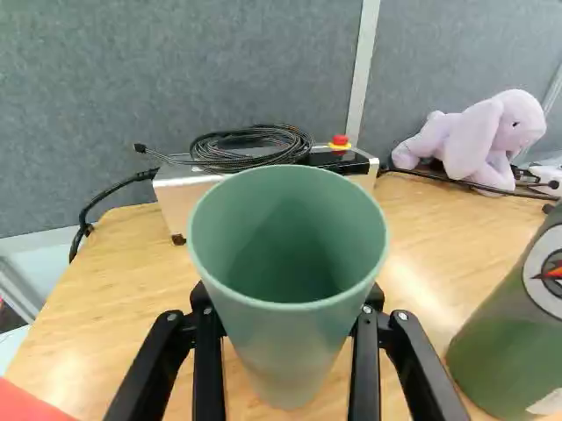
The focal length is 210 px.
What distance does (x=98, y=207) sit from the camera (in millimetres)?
451

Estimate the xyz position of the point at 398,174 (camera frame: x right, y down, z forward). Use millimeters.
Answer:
(312, -130, 597)

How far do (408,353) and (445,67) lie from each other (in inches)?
29.41

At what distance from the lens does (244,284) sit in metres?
0.143

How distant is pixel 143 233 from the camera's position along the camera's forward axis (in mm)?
356

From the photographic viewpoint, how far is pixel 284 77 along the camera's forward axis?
443mm

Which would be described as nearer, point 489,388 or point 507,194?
point 489,388

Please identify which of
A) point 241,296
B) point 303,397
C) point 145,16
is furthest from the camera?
point 145,16

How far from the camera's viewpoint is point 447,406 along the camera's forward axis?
77mm

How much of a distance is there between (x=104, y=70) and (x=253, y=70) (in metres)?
0.259

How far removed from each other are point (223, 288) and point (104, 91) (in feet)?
1.621

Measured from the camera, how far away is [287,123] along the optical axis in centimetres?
49.5

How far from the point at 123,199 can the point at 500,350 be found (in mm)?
621

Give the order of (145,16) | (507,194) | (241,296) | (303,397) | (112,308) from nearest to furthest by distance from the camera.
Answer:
(241,296) < (303,397) < (112,308) < (145,16) < (507,194)

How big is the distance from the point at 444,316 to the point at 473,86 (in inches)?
29.01

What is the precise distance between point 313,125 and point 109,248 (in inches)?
18.95

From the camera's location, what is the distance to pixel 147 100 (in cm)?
38.7

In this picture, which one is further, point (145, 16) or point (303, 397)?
point (145, 16)

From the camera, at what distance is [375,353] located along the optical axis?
0.325ft

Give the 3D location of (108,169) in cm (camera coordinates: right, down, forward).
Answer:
(-37.0, -10.3, 42.2)

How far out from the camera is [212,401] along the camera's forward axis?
0.080 metres

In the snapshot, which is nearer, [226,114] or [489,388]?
[489,388]

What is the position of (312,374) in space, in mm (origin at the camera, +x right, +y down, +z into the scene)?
(12, 79, 106)
